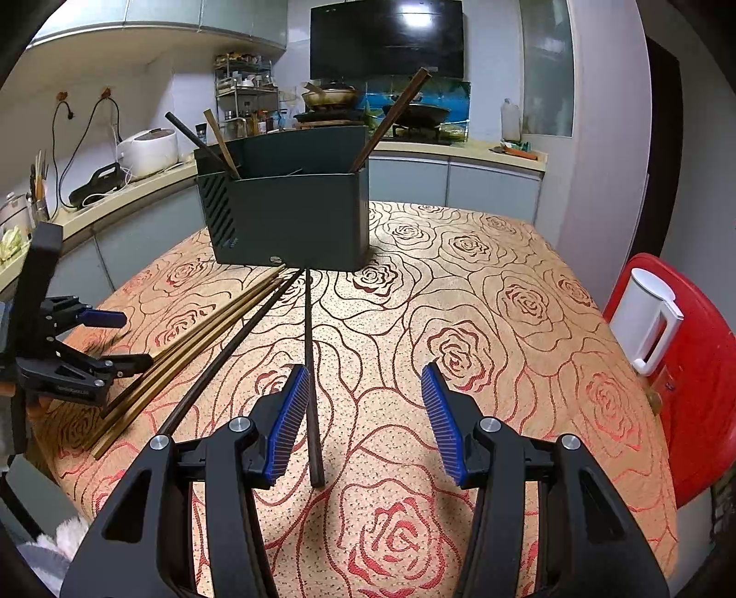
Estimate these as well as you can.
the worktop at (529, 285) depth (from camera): 30.0 cm.
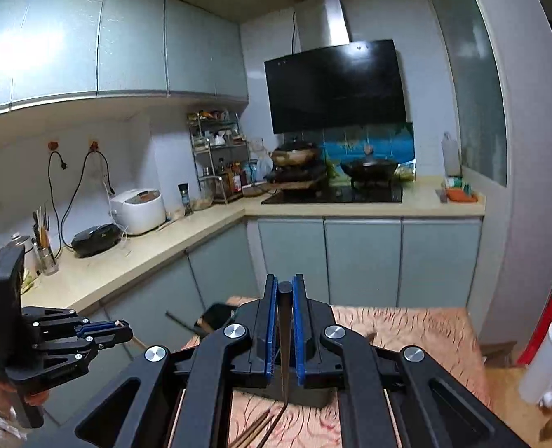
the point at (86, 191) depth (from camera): 111.8 cm.
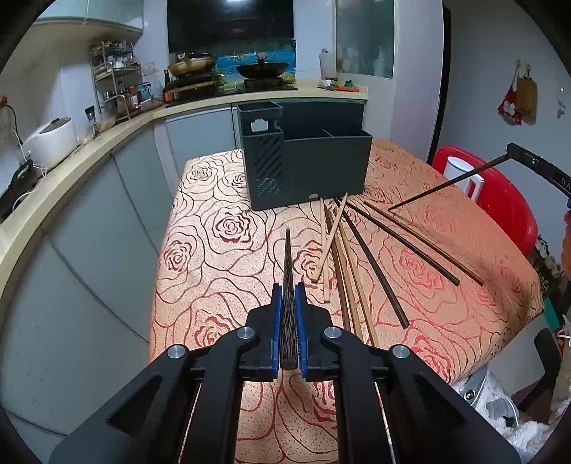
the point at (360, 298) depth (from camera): 22.8 cm.
